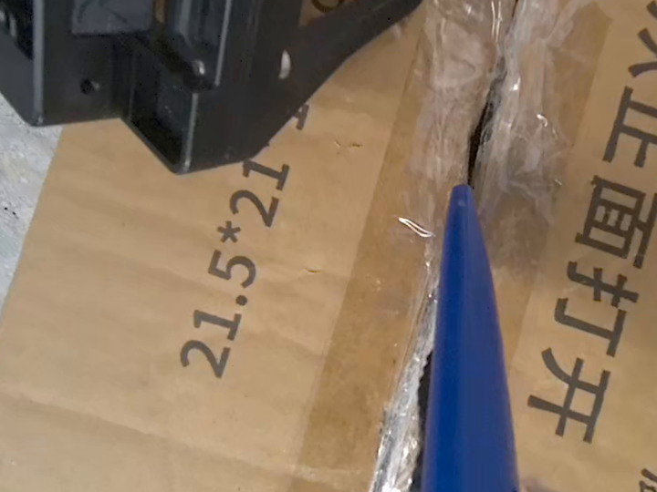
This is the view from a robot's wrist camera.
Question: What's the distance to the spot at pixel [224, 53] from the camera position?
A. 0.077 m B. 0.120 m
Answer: B

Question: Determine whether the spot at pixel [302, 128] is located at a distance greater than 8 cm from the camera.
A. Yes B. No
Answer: A

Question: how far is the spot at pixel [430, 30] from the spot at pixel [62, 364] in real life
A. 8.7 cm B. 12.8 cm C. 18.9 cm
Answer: B

